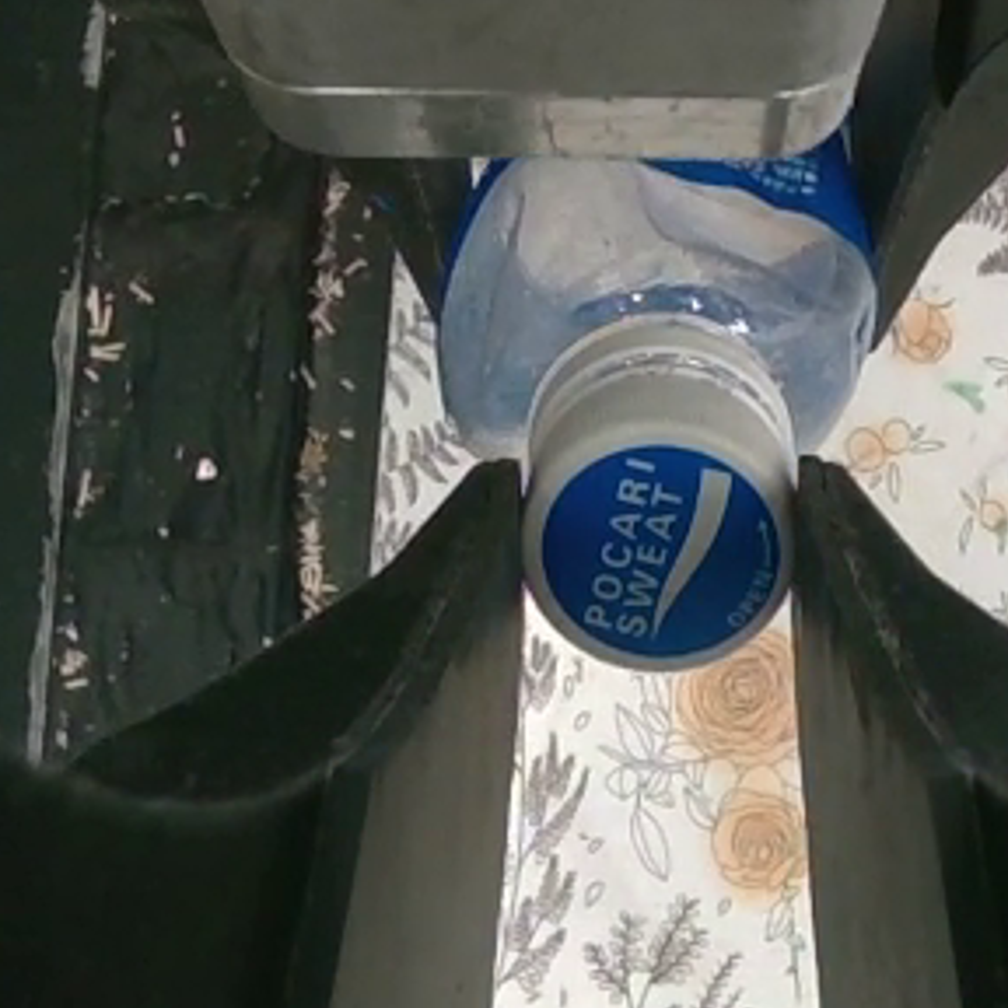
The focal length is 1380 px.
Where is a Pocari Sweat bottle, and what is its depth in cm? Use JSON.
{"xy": [656, 323], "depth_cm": 15.9}
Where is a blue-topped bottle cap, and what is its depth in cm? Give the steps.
Position in the image: (663, 463)
Opposite edges: (651, 670), (669, 320)
Apparent size = √((669 - 651)² + (670 - 320)²) = 350 px
Physical size ≈ 3.8 cm
Depth = focal length · physical size / apparent size = 1380 · 3.8 / 350 = 15.0 cm
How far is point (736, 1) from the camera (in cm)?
7.6
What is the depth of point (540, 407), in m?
0.155
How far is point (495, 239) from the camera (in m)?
0.191
